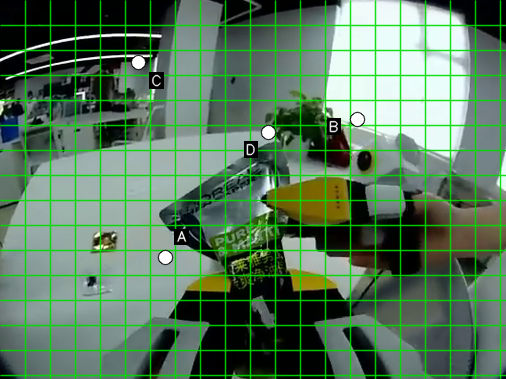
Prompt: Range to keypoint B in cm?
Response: ~208cm

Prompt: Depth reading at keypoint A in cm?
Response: ~36cm

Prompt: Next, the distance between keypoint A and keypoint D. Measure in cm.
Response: ~144cm

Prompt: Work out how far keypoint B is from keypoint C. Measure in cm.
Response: ~537cm

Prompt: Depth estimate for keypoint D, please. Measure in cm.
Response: ~163cm

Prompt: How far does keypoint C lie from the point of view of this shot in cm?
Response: ~396cm

